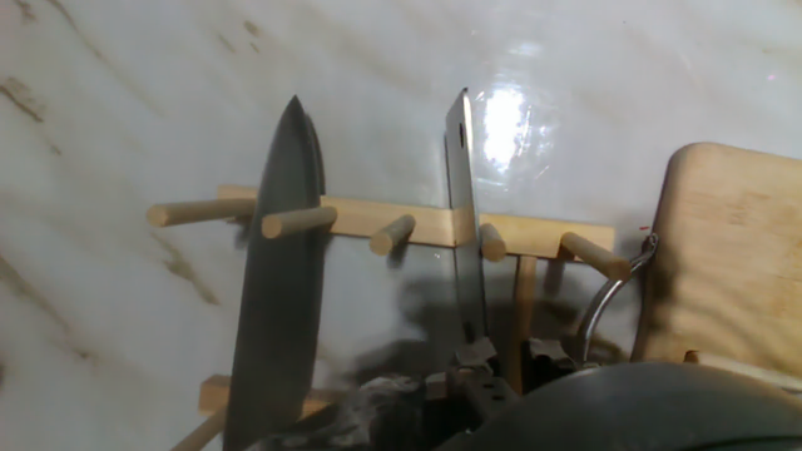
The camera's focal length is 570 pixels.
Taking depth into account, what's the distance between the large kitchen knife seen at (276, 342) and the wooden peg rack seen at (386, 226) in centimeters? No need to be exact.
8 cm
